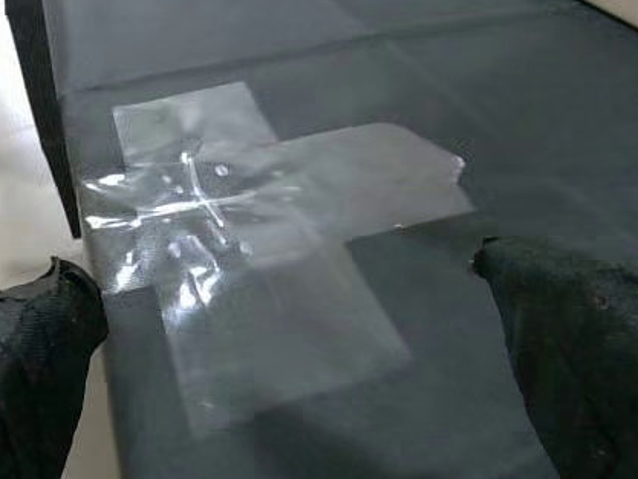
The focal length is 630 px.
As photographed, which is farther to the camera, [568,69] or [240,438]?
[568,69]

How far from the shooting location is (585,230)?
204mm

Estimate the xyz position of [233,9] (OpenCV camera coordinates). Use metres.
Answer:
(-0.049, -0.131, 0.346)

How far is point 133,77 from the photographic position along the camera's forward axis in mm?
289

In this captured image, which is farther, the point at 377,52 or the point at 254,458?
the point at 377,52

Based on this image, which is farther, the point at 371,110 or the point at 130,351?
the point at 371,110

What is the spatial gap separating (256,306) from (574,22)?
238mm

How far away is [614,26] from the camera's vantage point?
314mm

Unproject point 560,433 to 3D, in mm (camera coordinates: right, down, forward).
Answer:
(31, 25, 86)

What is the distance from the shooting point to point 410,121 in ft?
0.84

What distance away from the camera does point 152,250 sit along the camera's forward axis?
198 mm

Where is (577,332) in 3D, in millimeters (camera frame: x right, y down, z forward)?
(32, 12, 82)

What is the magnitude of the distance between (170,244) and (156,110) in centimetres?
9.0

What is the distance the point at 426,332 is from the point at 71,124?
17.6 centimetres

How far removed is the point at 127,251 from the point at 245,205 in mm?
43

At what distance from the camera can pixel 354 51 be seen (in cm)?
30.8

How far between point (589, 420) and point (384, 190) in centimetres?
14.7

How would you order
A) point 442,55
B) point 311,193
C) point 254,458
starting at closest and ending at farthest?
1. point 254,458
2. point 311,193
3. point 442,55

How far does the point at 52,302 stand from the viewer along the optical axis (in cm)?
8.4

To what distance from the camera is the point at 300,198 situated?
0.22m

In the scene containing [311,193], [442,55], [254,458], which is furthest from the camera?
[442,55]

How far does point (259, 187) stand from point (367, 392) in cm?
9.0

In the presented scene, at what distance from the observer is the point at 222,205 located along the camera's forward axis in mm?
215
